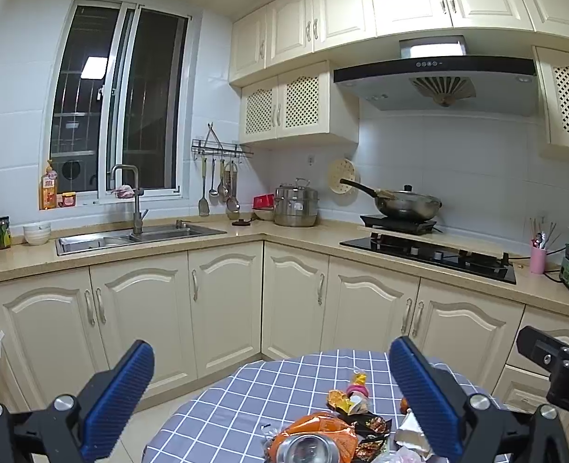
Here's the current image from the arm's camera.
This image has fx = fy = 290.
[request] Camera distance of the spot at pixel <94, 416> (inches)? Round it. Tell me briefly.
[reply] The distance from the camera to the spot at pixel <94, 416> is 2 in.
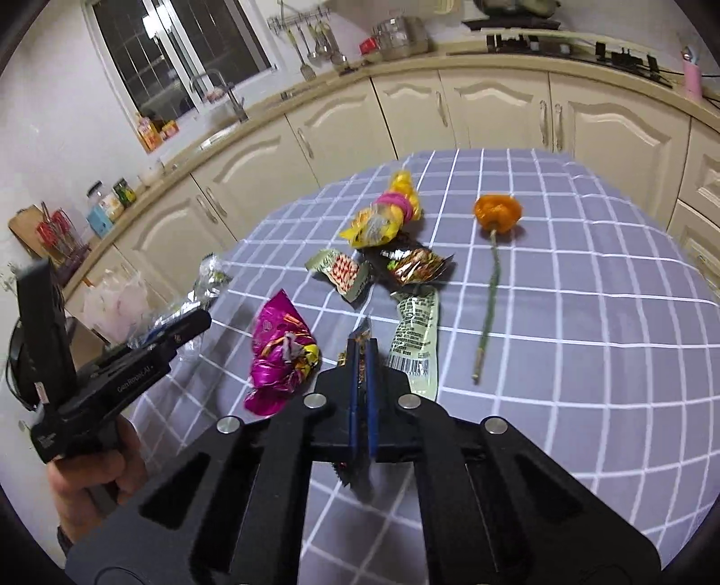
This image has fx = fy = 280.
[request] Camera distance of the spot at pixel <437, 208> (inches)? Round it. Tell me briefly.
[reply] The distance from the camera to the spot at pixel <437, 208> is 10 in.
